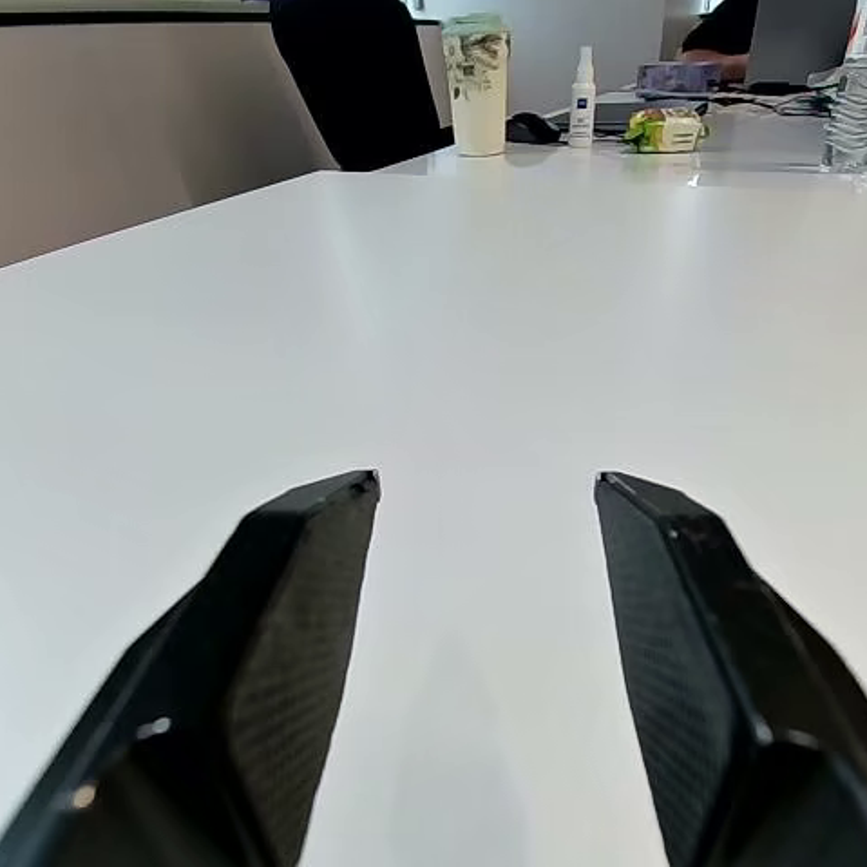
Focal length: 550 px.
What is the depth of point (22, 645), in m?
0.16
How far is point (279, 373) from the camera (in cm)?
28.5
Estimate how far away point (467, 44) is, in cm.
67.4
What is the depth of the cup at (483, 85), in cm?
71.1
